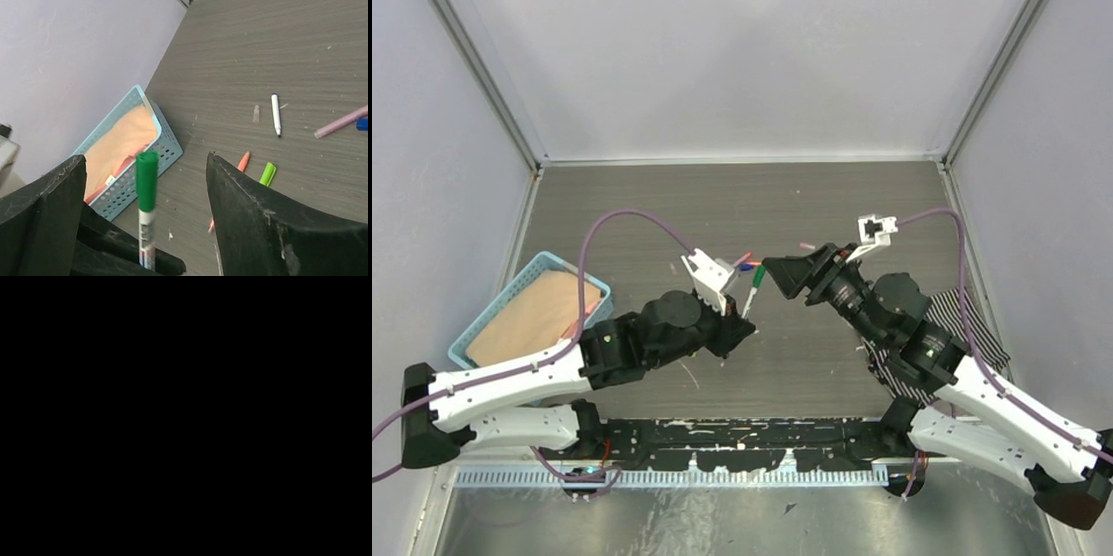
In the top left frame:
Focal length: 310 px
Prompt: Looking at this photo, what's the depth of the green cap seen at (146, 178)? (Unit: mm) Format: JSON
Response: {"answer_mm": 169}

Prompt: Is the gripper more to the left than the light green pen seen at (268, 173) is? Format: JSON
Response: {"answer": true}

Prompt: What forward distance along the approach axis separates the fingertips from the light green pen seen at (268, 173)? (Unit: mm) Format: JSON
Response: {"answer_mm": 154}

